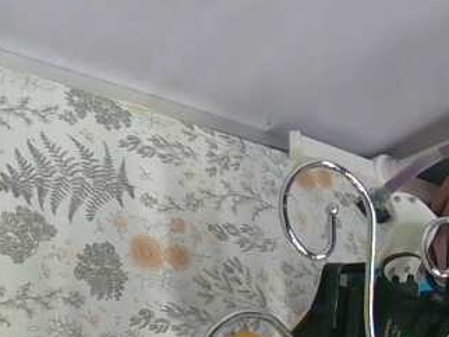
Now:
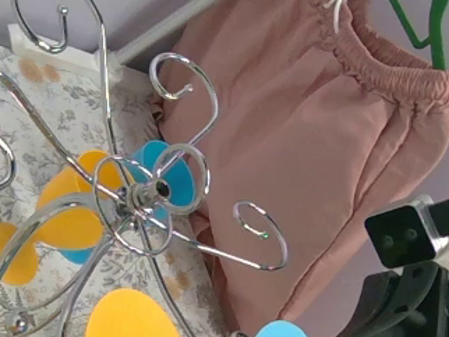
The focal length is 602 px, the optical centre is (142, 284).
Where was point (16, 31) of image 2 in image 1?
[295, 141]
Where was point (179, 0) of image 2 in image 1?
out of view
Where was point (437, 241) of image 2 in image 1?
out of view
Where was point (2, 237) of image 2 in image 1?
out of view
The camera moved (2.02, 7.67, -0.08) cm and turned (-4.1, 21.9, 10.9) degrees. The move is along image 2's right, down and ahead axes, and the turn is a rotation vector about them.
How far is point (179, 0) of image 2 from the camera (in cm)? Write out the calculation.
In image 1: out of view, so can't triangulate
Depth ≈ 87.8 cm
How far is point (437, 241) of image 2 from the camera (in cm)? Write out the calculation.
In image 1: out of view, so can't triangulate
Depth ≈ 39.2 cm
